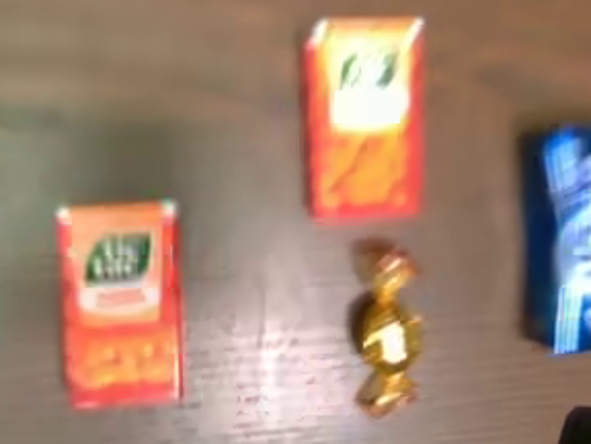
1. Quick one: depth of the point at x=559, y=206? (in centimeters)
Roughly 23.7 cm
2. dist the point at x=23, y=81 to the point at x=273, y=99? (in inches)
Roughly 3.3 in
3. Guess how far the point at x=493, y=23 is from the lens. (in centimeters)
Roughly 25.1 cm
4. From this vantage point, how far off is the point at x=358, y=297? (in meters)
Roughly 0.243 m
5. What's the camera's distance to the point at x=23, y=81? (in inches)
Roughly 8.3 in
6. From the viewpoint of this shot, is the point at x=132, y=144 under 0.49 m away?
Yes
